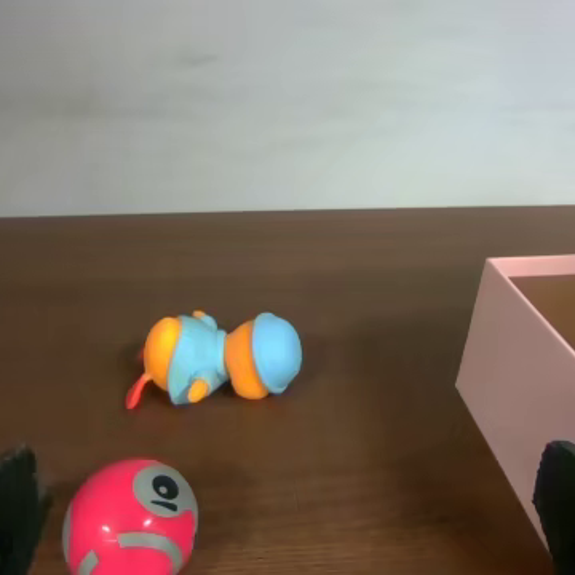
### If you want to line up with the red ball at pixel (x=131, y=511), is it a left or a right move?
left

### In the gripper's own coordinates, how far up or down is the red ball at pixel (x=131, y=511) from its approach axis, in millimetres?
down by 105 mm

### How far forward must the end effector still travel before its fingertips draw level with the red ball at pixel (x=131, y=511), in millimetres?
roughly 80 mm

